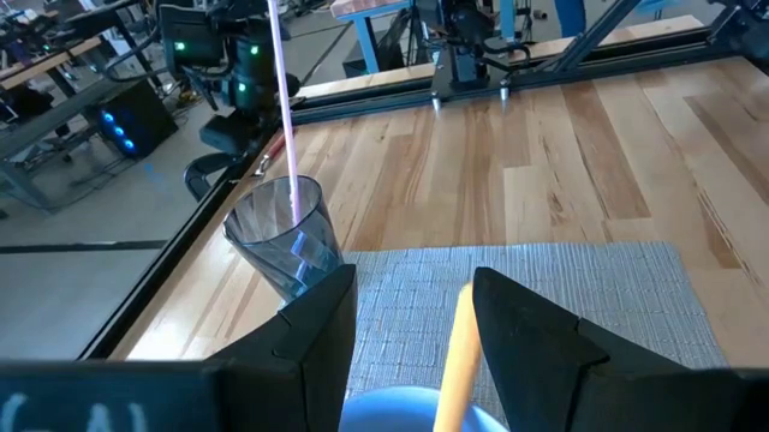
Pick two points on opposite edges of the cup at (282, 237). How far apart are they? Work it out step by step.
Actual size ≈ 8.3 cm
Edges: (252, 264), (324, 202)
Apparent size = √((324 - 252)² + (264 - 202)²) = 95 px
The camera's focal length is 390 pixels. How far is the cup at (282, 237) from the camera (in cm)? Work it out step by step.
Distance = focal length · actual size / apparent size = 390 · 8.3 / 95 = 34.1 cm
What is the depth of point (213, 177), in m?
0.676
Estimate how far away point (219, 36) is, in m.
0.454
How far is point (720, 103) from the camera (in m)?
0.502
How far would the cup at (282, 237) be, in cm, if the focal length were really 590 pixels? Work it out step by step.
Distance = focal length · actual size / apparent size = 590 · 8.3 / 95 = 51.5 cm
